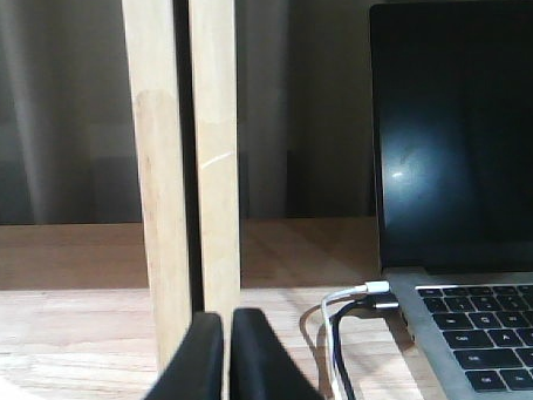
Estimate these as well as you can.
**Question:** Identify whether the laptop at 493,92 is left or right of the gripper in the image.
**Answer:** right

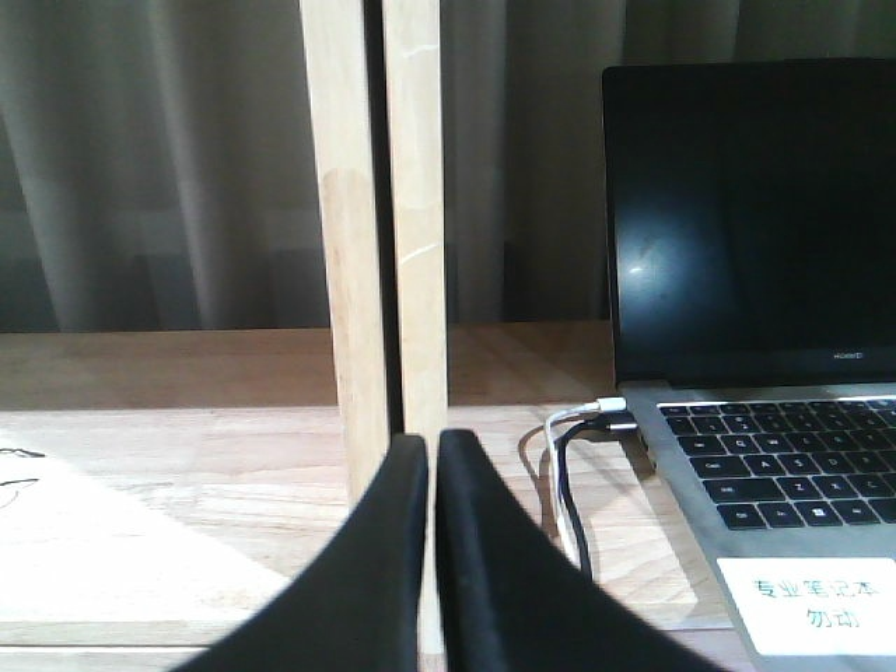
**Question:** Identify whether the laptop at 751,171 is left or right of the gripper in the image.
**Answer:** right

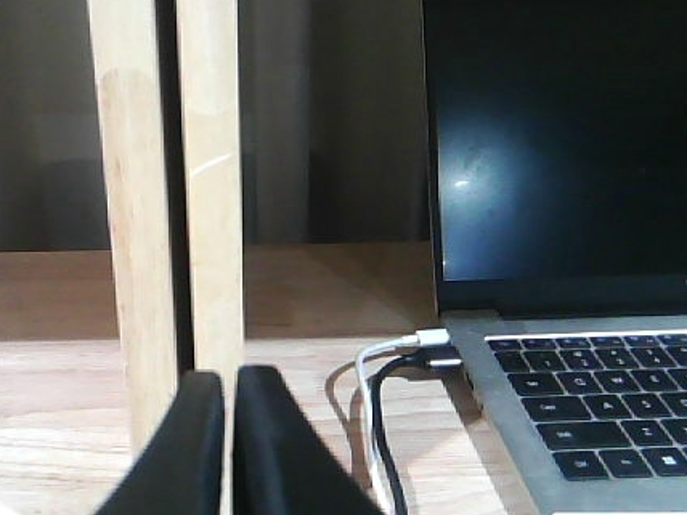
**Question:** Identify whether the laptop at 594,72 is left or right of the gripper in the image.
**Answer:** right

